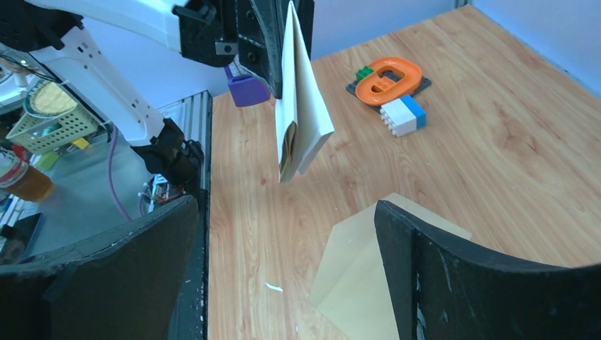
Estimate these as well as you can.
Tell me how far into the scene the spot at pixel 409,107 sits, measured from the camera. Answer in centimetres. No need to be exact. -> Somewhere near 56 cm.
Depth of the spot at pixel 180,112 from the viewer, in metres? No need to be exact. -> Roughly 0.83 m.
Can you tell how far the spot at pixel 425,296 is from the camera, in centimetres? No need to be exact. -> Its depth is about 9 cm.
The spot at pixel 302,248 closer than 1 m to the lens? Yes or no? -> yes
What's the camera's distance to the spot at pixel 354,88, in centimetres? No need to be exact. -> The camera is 67 cm from the spot at pixel 354,88.
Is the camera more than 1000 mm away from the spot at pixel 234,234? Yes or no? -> no
